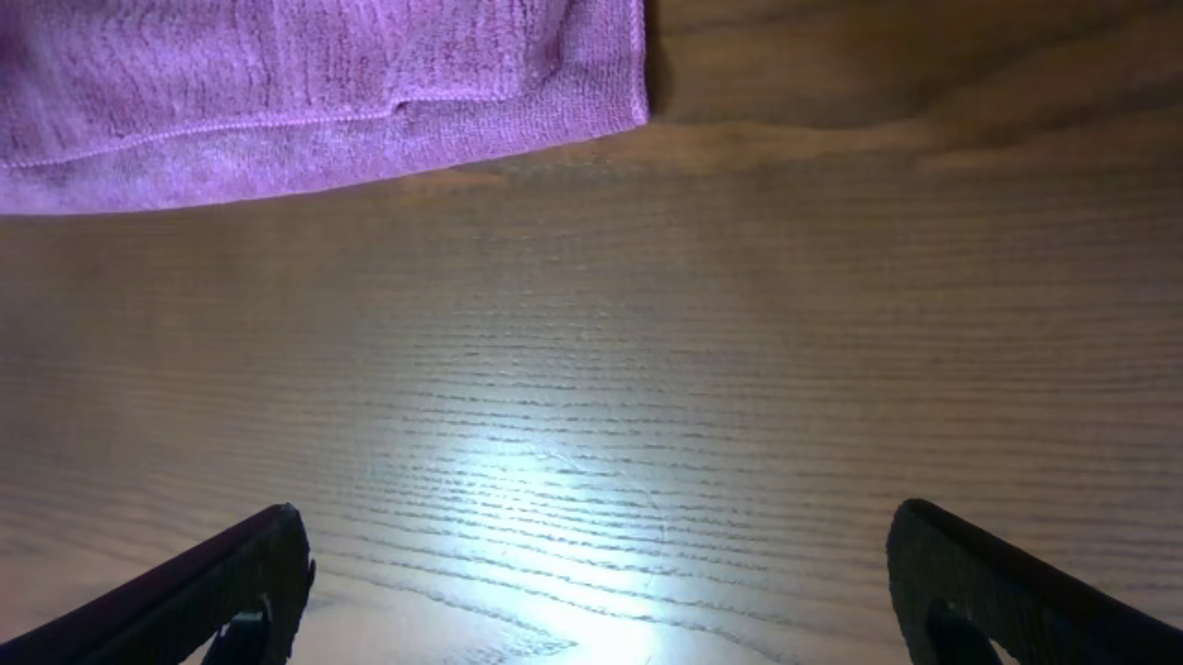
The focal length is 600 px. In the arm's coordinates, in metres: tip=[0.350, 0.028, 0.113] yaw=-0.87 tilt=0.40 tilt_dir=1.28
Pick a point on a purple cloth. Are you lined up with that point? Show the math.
Purple cloth: at (187, 102)
Spot straight below the gripper: (666, 393)
Error right in the image ~ -0.186 m
Error up in the image ~ 0.110 m
Image right, in the arm's axes = (cos(yaw), sin(yaw)) = (cos(-0.87), sin(-0.87)) = (0.645, -0.764)
Image up, in the arm's axes = (-sin(yaw), cos(yaw)) = (0.764, 0.645)
Move = error right * image right + error up * image up = -0.186 * (0.645, -0.764) + 0.110 * (0.764, 0.645) = (-0.036, 0.213) m
New position = tip + move = (0.350, 0.028) + (-0.036, 0.213) = (0.314, 0.241) m
Distance to move = sqrt((-0.036)**2 + 0.213**2) = 0.216 m
Lined up (within 0.02 m)? 0.216 >= 0.02, so no
